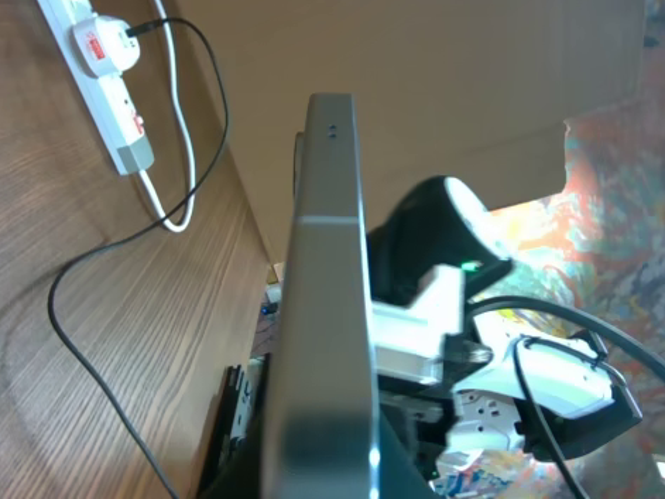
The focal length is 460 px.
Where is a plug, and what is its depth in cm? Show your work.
Pixel: (108, 47)
Endpoints: (82, 55), (128, 35)
Span in the image = √((128 − 82)² + (55 − 35)²) = 50 px
True span ≈ 4.6 cm
Distance from the camera = focal length × true span / span in the image = 460 × 4.6 / 50 = 42.3 cm
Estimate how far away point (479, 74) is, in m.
0.837
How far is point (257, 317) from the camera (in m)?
0.850
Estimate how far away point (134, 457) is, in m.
0.409
